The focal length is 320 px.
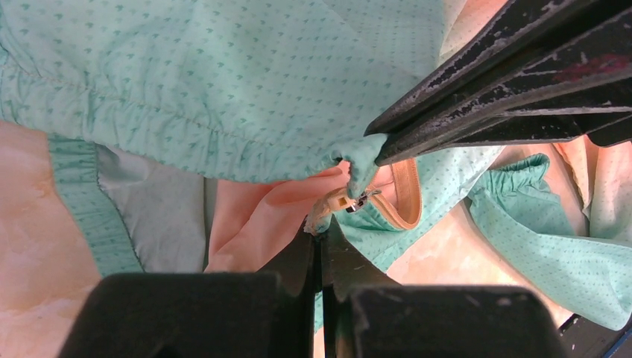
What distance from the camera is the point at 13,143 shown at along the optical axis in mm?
164

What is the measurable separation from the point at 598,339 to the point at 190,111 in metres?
0.448

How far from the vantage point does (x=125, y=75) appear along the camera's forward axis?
5.31 inches

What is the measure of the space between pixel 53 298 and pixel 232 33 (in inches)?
6.70

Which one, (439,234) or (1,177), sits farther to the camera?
(439,234)

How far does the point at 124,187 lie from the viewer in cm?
17.9

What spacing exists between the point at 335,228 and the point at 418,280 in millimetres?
164

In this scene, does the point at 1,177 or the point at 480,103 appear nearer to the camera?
the point at 480,103

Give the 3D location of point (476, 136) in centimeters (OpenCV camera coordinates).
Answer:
(5.5, -1.5, 11.4)

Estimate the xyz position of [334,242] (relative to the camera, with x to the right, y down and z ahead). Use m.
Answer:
(0.004, 0.021, 0.106)

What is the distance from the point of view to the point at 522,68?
8.1 centimetres

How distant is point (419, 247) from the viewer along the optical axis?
254 mm

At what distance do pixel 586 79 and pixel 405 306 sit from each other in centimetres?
7.6

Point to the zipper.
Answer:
[349,203]

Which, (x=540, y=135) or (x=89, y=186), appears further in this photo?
(x=89, y=186)

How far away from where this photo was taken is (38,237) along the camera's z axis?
0.169 meters

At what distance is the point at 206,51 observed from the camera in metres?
0.139

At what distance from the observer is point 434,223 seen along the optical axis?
0.241 m
